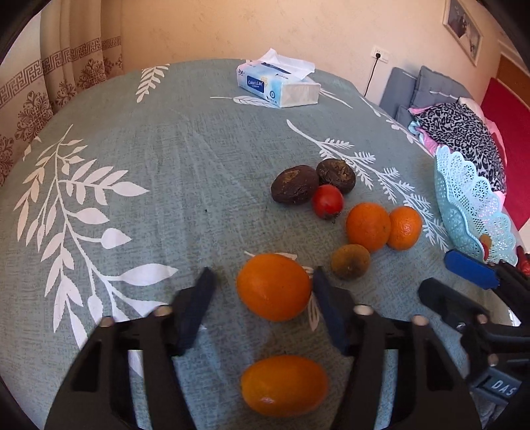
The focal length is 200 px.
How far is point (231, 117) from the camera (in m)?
0.24
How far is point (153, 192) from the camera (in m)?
0.16
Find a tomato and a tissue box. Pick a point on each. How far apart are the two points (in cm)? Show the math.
Tomato: pixel (328, 200), depth ≈ 15.4 cm
Tissue box: pixel (267, 81), depth ≈ 25.7 cm
Difference across the image ≈ 19.8 cm
Depth difference = 25.7 − 15.4 = 10.3 cm
Total distance = √(difference across the image² + depth difference²) = √(19.8² + 10.3²) = 22.3 cm
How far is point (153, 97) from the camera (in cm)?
26.3
